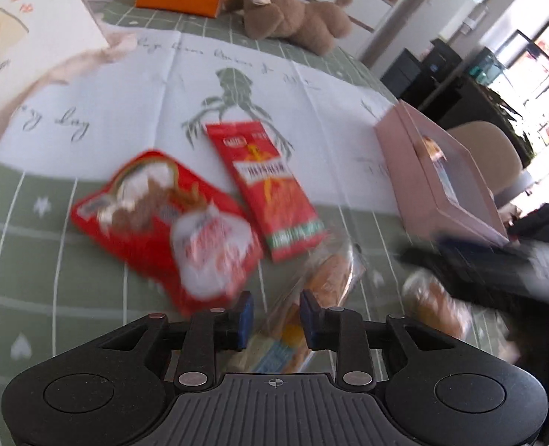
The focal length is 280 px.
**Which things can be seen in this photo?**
Snack packets, a pink box, a brown plush toy, a checked tablecloth and a black gripper

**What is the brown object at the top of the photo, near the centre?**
A plush toy

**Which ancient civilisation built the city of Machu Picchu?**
Machu Picchu was built by the Inca civilisation.

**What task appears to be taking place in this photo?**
A gripper appears to be reaching for a packet on a table.

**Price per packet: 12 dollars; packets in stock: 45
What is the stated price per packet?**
12 dollars

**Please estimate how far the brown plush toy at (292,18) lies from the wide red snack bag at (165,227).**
The brown plush toy at (292,18) and the wide red snack bag at (165,227) are 44.0 centimeters apart.

